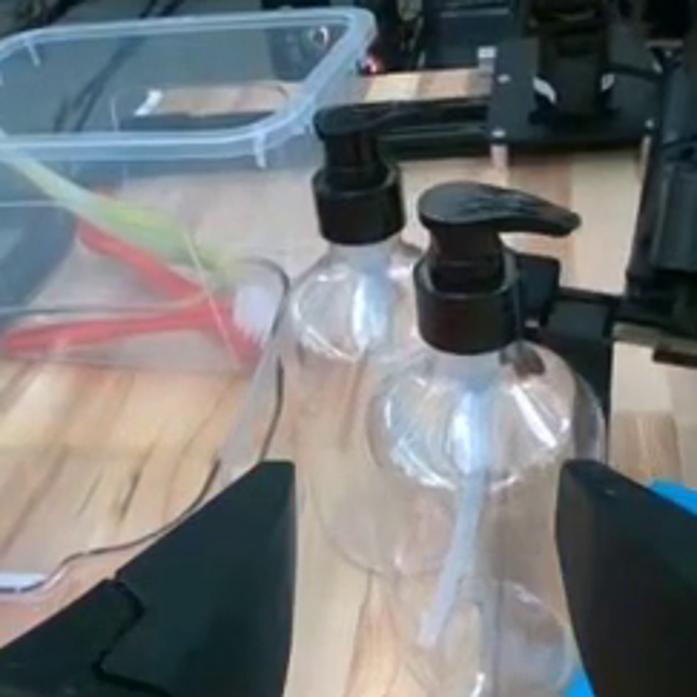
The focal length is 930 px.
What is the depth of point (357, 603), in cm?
36.5
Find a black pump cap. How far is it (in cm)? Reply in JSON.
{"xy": [471, 322], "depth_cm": 25.6}
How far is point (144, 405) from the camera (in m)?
0.492
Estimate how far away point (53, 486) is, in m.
0.448
